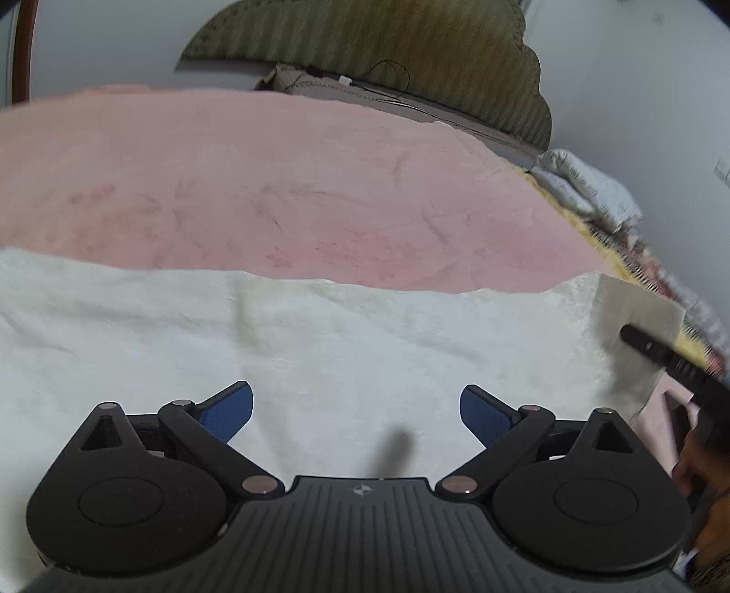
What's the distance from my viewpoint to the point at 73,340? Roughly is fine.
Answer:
0.11 metres
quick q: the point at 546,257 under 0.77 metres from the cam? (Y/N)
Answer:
Y
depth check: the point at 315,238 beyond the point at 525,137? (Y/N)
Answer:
N
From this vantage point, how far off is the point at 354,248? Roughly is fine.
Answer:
0.28 metres
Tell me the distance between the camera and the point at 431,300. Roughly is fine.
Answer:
0.26 metres
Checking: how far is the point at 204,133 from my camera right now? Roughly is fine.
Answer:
0.35 metres
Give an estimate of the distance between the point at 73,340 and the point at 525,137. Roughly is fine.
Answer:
2.16 metres
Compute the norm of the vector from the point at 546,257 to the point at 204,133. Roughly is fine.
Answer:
0.48 metres
